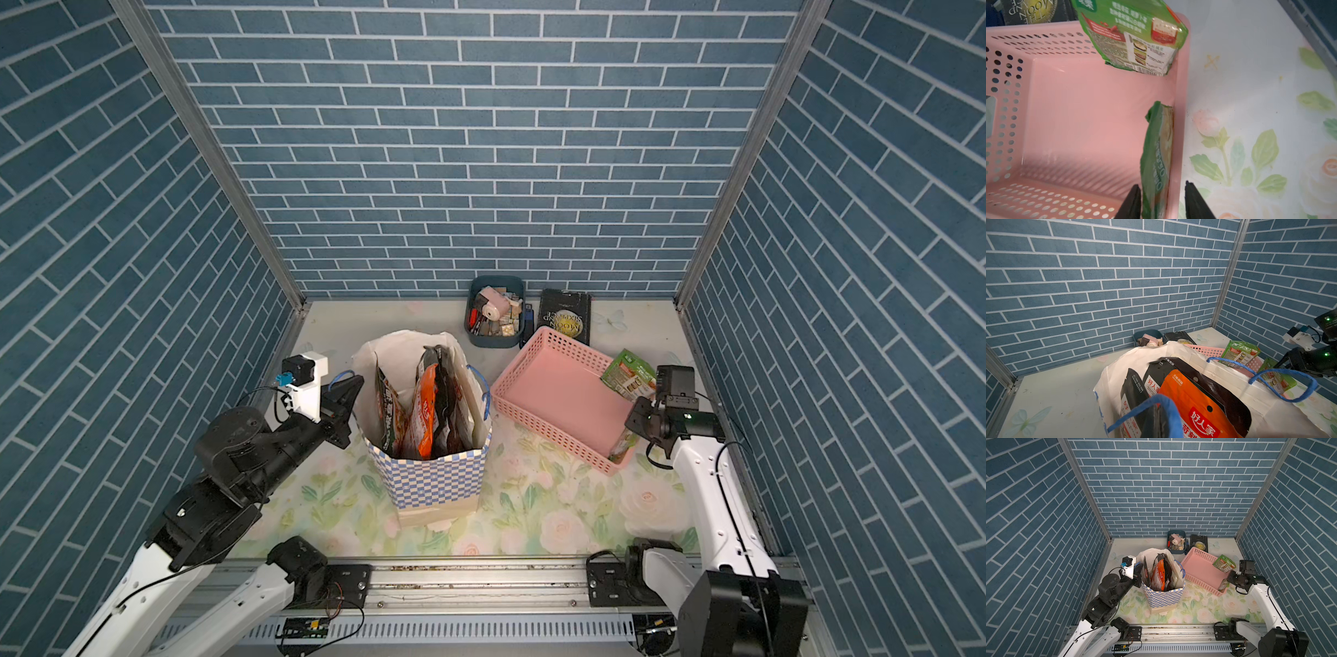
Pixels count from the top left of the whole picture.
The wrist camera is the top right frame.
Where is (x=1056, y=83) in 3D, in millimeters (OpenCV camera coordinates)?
(-213, -48, 271)

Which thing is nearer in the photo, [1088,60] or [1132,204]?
[1132,204]

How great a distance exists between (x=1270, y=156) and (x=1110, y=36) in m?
0.26

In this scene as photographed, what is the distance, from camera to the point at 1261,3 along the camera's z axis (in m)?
0.21

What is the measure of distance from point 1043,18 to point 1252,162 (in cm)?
44.3

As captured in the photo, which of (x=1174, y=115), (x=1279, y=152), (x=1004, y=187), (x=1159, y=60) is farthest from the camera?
(x=1004, y=187)

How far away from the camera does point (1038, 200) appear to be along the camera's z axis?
0.21 m

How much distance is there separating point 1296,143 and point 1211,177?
4.81 inches

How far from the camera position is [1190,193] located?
0.08m

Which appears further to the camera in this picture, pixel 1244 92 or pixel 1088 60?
pixel 1088 60

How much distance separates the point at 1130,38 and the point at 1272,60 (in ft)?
0.67

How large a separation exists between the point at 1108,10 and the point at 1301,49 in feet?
0.84

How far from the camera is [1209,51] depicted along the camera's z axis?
220 millimetres

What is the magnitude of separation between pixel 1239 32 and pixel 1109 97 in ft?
0.77

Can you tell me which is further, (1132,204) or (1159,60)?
(1159,60)

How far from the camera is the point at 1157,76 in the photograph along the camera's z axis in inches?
9.08

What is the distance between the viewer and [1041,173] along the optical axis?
10.34 inches

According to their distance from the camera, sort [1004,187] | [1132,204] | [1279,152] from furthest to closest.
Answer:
[1004,187] → [1279,152] → [1132,204]

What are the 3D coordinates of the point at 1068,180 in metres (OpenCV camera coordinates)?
(-0.175, 0.125, 0.249)

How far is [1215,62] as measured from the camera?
0.714 ft

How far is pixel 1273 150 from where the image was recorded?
193mm

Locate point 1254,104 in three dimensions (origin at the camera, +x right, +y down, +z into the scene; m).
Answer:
(0.138, -0.007, 0.202)

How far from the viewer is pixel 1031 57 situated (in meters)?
0.27
